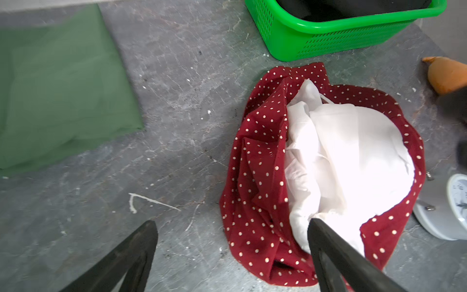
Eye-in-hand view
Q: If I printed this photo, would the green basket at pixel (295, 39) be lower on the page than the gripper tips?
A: no
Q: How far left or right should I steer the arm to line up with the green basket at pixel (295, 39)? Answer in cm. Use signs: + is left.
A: -10.2
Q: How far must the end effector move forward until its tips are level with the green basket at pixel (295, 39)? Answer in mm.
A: 246
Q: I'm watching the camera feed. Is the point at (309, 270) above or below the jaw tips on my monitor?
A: below
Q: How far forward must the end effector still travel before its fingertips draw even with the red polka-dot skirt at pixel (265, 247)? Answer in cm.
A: 4.1
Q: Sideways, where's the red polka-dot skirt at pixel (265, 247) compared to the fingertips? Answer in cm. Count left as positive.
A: -3.3
